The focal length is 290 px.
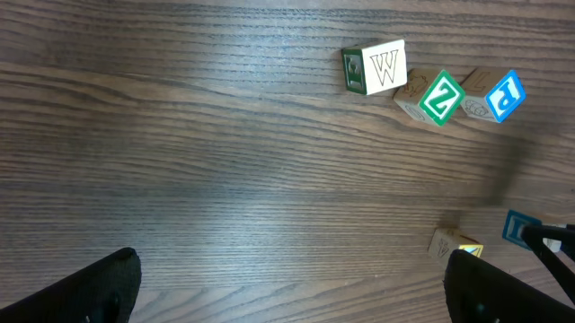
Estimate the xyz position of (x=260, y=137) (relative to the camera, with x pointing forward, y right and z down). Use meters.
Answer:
(0.210, -0.020, -0.018)

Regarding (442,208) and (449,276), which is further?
(442,208)

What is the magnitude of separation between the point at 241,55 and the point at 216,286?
0.18 metres

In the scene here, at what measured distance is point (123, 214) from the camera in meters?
0.20

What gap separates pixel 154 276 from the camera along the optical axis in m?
0.22

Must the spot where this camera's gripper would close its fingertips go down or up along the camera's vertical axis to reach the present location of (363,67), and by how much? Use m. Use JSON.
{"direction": "up", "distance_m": 0.093}

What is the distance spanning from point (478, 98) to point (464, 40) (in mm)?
49

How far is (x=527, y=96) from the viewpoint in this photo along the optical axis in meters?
0.27

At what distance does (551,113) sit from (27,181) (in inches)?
17.02

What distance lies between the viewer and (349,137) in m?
0.23

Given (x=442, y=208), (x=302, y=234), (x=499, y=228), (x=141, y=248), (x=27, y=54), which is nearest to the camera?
(x=27, y=54)

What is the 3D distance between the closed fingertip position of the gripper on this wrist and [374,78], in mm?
138

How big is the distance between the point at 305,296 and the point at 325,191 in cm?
10.7

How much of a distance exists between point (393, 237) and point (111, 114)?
0.826 feet

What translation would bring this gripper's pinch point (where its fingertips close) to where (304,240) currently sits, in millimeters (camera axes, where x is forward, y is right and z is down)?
(155, 14, 34)

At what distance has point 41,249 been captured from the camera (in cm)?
19.4

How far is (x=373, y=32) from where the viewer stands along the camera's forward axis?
8.16 inches

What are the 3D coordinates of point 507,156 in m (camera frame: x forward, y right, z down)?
(0.283, 0.214, -0.006)

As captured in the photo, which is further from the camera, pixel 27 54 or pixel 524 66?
pixel 524 66

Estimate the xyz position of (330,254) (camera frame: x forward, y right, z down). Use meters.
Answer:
(0.263, 0.037, 0.083)

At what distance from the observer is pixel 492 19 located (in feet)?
0.76

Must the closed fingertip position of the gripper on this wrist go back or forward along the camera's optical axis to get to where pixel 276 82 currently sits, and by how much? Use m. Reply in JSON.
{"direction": "forward", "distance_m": 0.105}

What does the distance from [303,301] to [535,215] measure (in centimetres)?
27.9

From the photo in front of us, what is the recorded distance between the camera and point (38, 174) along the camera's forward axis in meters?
0.18

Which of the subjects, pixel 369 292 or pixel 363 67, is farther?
pixel 369 292

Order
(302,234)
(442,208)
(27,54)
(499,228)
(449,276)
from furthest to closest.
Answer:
(499,228), (442,208), (302,234), (27,54), (449,276)

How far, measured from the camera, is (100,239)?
0.20 metres
